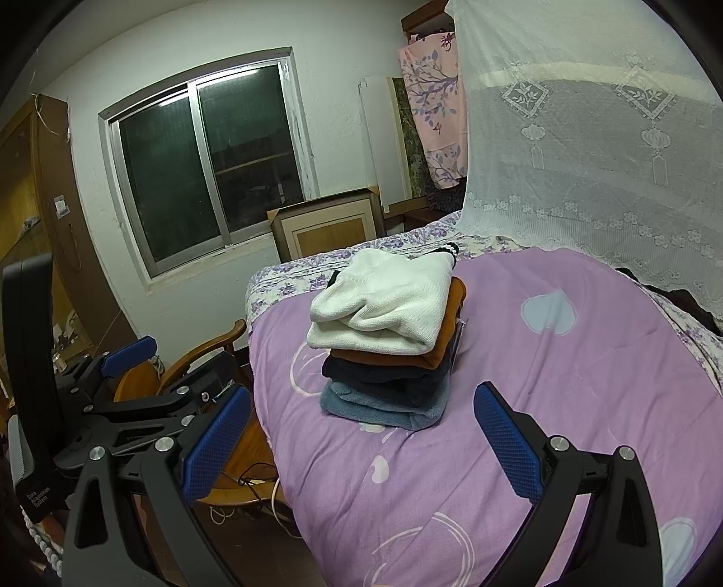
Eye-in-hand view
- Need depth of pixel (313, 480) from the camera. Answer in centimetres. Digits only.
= 32.8
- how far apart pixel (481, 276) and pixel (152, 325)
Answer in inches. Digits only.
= 69.9
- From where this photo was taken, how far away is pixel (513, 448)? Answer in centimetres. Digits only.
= 8.0
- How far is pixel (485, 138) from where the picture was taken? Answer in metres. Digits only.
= 0.849
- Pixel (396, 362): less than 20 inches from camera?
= Yes.
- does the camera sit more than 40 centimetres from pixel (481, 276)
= Yes.
